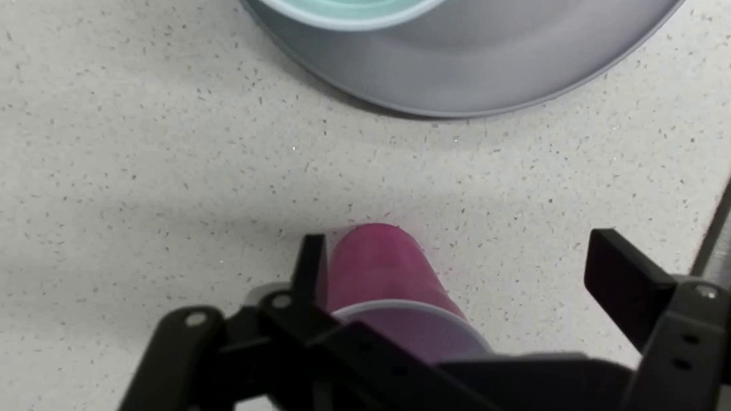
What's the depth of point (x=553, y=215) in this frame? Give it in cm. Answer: The depth of point (x=553, y=215) is 29.4 centimeters.
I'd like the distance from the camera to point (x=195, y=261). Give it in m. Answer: Along the camera's viewing axis, point (x=195, y=261) is 0.300 meters out.
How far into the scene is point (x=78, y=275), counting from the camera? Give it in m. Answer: The camera is separated from point (x=78, y=275) by 0.302 meters.
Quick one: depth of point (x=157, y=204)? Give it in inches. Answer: The camera sees point (x=157, y=204) at a depth of 11.3 inches.
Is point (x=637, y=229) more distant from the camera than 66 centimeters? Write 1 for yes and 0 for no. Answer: 0
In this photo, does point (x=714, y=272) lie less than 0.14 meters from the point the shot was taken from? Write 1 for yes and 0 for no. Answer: 0
